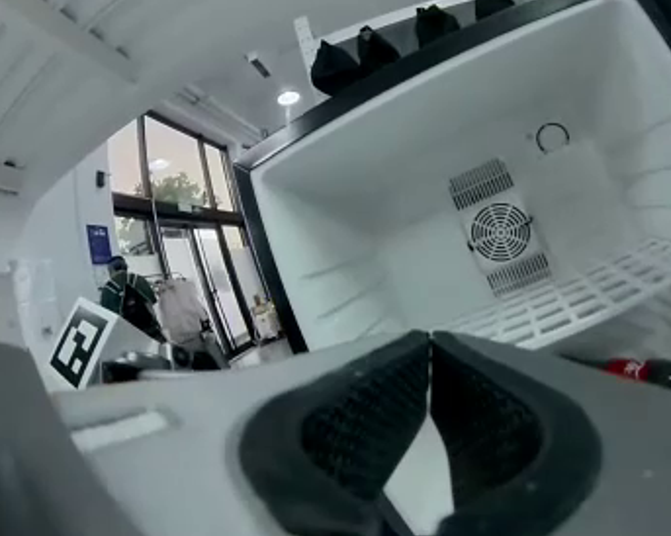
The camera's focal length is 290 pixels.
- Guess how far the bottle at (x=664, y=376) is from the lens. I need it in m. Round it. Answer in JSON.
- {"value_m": 0.18}
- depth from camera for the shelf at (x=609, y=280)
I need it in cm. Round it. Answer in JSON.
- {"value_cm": 22}
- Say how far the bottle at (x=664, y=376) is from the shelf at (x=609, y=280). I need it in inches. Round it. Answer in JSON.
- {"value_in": 5}
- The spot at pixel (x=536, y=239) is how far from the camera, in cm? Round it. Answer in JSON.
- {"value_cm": 33}
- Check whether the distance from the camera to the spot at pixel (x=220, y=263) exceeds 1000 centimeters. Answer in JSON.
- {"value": false}
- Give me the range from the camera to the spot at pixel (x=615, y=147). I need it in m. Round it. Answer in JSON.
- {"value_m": 0.21}
